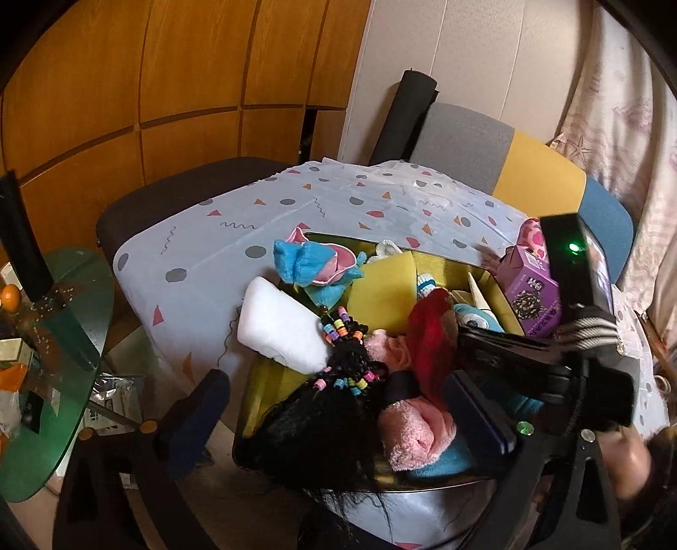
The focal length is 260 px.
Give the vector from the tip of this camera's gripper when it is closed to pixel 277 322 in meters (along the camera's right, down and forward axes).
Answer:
(-0.042, -0.015, 0.054)

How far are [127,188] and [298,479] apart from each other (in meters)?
0.778

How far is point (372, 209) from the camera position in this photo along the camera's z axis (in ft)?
1.681

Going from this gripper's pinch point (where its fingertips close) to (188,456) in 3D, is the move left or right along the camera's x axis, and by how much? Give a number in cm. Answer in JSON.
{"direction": "left", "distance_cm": 4.8}

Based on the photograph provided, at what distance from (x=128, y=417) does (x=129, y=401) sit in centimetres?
4.1

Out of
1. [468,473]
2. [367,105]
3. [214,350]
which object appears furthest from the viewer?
[367,105]

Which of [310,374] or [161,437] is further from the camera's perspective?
[310,374]

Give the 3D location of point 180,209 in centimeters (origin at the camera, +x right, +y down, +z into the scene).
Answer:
(-31.0, -17.1, 43.1)

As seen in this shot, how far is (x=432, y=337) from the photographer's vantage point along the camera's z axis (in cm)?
16.3

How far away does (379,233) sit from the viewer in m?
0.450

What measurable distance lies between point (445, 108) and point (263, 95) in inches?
29.48

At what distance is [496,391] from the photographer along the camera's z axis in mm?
170

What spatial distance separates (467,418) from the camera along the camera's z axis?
81 mm

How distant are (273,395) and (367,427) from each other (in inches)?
3.56

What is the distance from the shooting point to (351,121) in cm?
125.4

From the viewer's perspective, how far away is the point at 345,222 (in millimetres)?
460

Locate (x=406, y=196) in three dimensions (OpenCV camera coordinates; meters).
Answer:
(0.174, -0.241, 0.589)

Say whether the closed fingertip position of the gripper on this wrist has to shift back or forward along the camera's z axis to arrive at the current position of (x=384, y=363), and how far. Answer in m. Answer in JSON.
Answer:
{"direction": "forward", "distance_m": 0.063}

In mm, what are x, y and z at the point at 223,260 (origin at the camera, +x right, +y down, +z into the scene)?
(-156, -48, 335)

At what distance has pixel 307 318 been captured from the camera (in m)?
0.210

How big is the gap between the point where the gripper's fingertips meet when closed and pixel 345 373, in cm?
5.8

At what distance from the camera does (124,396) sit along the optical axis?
40.2 cm

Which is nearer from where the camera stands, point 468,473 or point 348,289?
point 468,473

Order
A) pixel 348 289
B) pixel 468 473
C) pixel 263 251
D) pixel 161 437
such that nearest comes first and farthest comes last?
1. pixel 161 437
2. pixel 468 473
3. pixel 348 289
4. pixel 263 251

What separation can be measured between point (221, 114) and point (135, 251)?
0.616 metres

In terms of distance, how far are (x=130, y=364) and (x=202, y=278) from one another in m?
0.702

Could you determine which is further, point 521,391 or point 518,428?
point 521,391
